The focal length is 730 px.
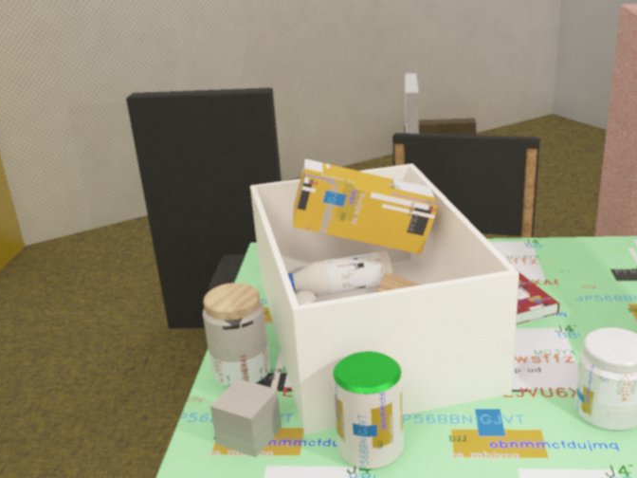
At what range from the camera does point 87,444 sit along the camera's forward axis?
2.281m

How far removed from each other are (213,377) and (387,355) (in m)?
0.279

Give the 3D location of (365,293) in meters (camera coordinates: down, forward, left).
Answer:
(0.085, 1.130, -0.073)

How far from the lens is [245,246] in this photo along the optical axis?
2659mm

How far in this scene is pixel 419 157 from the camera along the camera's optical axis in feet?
7.045

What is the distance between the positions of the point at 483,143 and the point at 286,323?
135.7 cm

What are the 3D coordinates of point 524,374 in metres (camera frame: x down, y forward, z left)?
(0.173, 0.926, -0.264)

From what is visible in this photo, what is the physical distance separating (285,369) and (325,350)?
17.7 centimetres

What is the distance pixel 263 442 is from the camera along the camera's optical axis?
83.4cm

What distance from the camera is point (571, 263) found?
117.9 cm

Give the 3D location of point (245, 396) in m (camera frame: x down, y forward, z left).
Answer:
(0.181, 0.835, 0.083)

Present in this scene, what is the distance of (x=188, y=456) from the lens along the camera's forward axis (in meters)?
0.833

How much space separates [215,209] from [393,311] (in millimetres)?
1863

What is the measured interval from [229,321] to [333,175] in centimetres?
25.5

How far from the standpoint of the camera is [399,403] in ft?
2.540

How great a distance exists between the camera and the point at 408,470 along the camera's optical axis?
788mm

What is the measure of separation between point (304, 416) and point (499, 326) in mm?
249

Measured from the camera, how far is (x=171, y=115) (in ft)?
8.089
